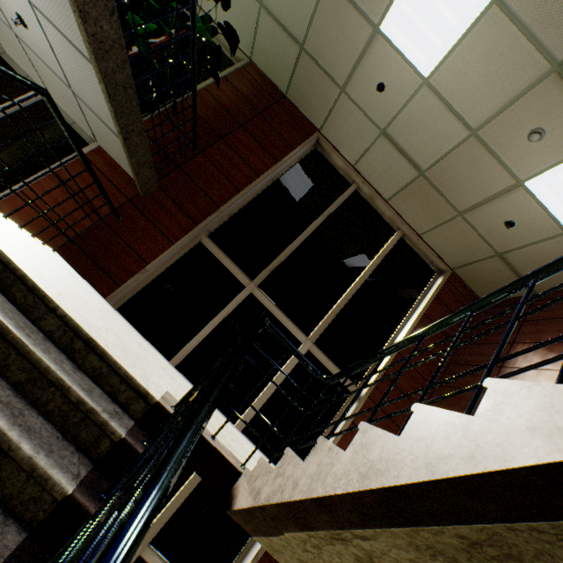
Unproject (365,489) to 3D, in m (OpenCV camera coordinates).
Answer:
(0.34, 0.84, 1.13)

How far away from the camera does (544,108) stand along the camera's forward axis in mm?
3379

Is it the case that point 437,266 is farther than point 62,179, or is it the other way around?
point 437,266

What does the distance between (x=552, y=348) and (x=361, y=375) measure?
275cm

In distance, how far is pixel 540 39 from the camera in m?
3.04

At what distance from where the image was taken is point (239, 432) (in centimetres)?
396

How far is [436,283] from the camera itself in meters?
5.82

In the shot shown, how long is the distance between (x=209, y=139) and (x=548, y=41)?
463 cm

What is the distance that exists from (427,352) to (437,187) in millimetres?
3012

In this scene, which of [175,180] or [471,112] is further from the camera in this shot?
[175,180]

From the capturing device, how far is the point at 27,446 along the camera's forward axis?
1.18 metres

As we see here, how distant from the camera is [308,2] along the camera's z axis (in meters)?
4.30

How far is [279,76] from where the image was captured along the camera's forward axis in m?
5.55

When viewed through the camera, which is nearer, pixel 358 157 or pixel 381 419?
pixel 381 419

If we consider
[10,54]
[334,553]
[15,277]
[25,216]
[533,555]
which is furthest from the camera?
[10,54]

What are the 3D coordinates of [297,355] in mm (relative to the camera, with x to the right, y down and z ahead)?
(146, 667, 2527)

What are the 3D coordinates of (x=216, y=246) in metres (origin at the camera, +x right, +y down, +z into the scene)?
(-1.11, -0.60, 4.82)

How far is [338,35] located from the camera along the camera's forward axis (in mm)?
4344

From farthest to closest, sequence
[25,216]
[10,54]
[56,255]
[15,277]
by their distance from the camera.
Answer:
[10,54] → [25,216] → [56,255] → [15,277]

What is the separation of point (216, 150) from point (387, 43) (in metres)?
3.05

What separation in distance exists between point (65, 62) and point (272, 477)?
4480mm

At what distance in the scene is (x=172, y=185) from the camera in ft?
15.4

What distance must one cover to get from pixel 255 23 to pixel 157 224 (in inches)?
163
